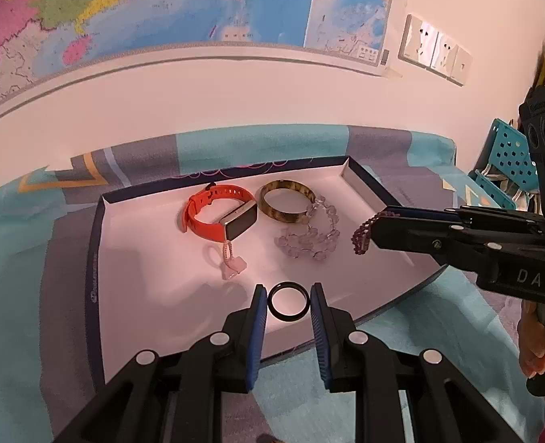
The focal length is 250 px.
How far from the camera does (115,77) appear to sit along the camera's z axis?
0.659 ft

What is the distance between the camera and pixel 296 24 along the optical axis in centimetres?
23.4

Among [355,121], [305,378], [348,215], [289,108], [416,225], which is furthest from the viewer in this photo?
[355,121]

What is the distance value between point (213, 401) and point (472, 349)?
0.773 ft

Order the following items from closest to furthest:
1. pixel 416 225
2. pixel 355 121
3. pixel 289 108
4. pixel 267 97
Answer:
pixel 416 225, pixel 267 97, pixel 289 108, pixel 355 121

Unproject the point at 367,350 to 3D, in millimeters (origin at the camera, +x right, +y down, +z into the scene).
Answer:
(30, 41, 67)

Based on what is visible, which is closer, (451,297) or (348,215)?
(451,297)

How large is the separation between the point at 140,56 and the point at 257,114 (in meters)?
0.172

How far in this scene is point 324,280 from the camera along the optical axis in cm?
20.0

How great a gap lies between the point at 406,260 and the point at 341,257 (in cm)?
7.5

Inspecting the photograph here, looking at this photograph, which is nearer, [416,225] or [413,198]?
[416,225]

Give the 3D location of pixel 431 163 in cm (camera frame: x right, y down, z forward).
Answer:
(35.8, -13.6, 46.7)

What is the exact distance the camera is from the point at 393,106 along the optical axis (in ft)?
1.226

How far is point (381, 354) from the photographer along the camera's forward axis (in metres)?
0.065

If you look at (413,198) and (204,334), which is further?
(413,198)

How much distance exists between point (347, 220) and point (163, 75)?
0.871 ft

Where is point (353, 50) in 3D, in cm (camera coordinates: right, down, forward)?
(11.1, -24.8, 28.0)

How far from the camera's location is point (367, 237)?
14.7 cm

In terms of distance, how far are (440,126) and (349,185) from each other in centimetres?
37.3

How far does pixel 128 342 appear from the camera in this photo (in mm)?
139

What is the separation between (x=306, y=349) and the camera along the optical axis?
146mm

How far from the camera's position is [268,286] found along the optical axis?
0.191 metres

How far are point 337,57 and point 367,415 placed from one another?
374mm
